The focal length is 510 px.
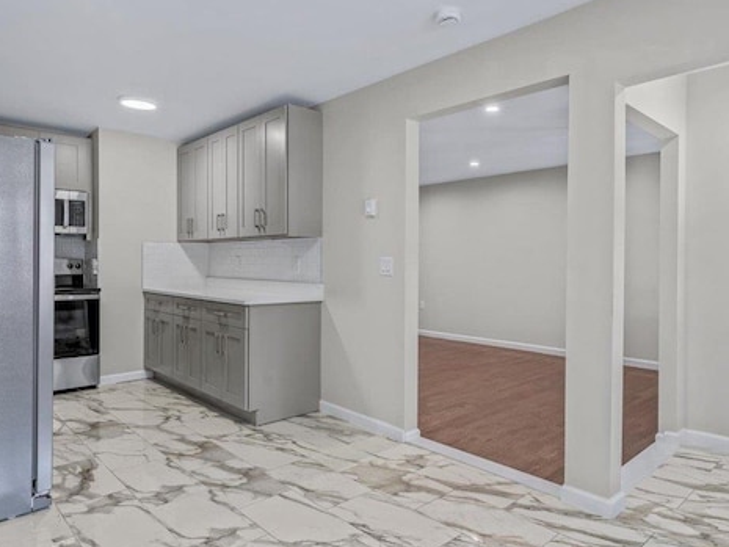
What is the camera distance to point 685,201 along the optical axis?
10.7 feet

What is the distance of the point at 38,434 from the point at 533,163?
5.56 m

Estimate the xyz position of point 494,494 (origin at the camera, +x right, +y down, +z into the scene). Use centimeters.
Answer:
(69, 117, 264)

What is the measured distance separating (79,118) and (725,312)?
5.38 m

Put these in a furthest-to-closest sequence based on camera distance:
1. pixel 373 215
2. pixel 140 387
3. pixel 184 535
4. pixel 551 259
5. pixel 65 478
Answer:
pixel 551 259 → pixel 140 387 → pixel 373 215 → pixel 65 478 → pixel 184 535

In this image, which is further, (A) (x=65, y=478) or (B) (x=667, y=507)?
(A) (x=65, y=478)

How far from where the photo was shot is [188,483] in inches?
115

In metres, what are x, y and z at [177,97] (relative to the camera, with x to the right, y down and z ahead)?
(-1.43, -1.37, 4.08)

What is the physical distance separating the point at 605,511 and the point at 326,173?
2.98 metres

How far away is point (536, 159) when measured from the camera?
5920 mm

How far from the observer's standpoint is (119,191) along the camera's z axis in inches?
203

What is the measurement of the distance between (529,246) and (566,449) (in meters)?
4.43

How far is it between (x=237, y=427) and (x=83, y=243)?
276 centimetres

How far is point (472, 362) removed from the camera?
5980 mm

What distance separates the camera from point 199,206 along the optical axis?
200 inches

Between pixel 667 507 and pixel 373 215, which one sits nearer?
pixel 667 507

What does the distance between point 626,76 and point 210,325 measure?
3410 millimetres

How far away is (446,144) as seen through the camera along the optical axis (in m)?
5.35

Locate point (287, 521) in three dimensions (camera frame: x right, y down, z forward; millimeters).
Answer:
(-350, 1162, 2448)

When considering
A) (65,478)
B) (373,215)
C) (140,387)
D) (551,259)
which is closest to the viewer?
(65,478)

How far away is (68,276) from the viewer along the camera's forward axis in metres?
5.25

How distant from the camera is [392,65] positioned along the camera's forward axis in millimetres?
3270

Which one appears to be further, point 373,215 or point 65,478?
point 373,215
